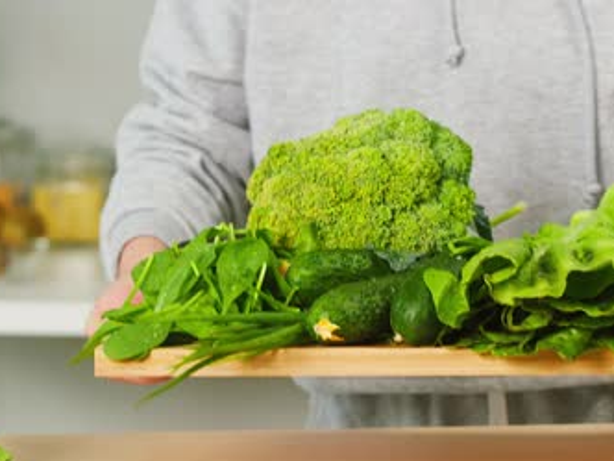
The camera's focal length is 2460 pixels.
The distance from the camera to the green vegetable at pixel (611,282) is 150cm.
